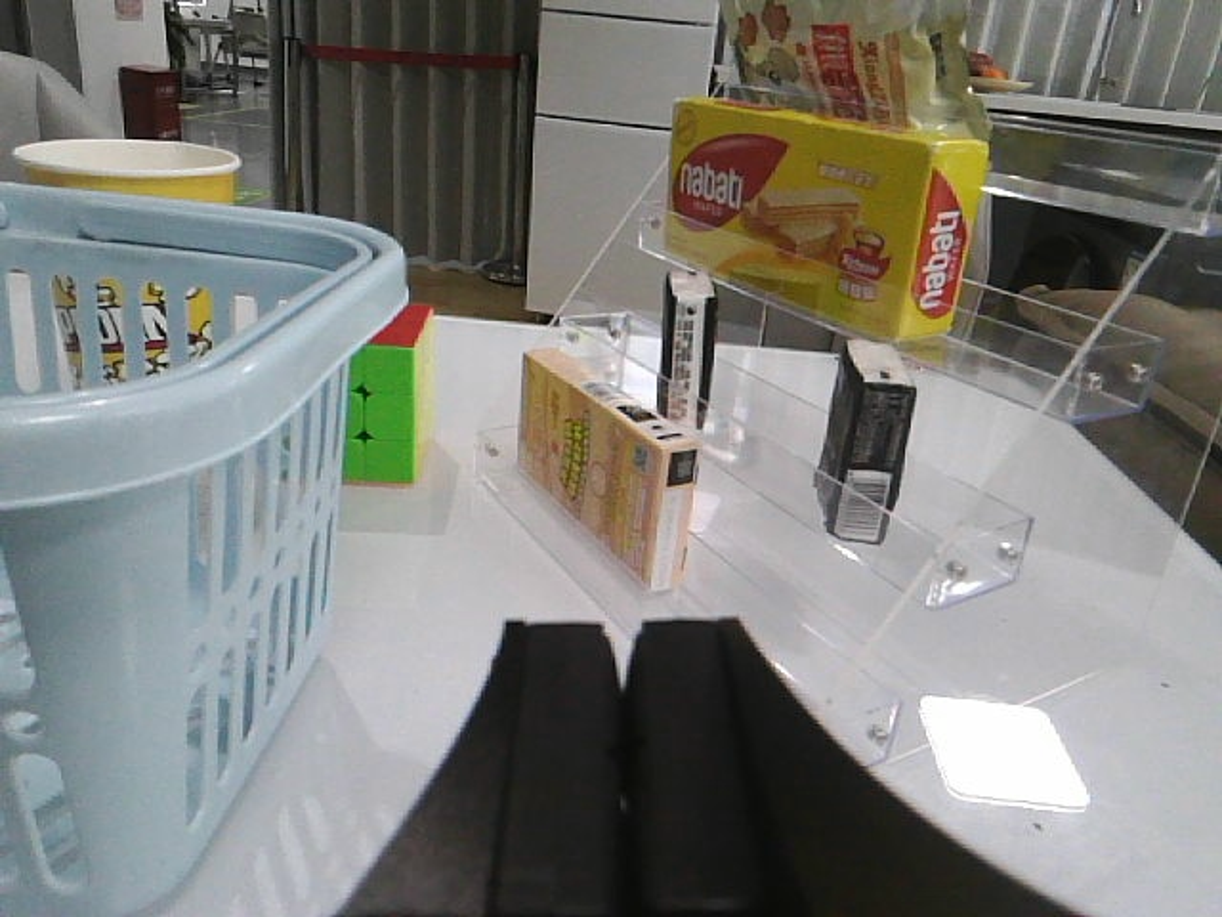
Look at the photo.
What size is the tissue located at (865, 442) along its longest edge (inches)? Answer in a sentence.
The overall length of the tissue located at (865, 442) works out to 3.3 inches.

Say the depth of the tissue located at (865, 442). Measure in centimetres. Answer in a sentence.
Along the camera's viewing axis, the tissue located at (865, 442) is 38.4 centimetres out.

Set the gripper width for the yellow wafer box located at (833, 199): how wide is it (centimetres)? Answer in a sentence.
The yellow wafer box located at (833, 199) is roughly 9.1 centimetres across.

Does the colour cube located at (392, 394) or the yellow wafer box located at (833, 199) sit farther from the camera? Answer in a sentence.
Of the colour cube located at (392, 394) and the yellow wafer box located at (833, 199), the one farther from the camera is the colour cube.

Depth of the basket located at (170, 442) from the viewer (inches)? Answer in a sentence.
Along the camera's viewing axis, the basket located at (170, 442) is 8.1 inches out.

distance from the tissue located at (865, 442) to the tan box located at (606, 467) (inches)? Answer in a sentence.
The actual distance between the tissue located at (865, 442) and the tan box located at (606, 467) is close to 6.1 inches.

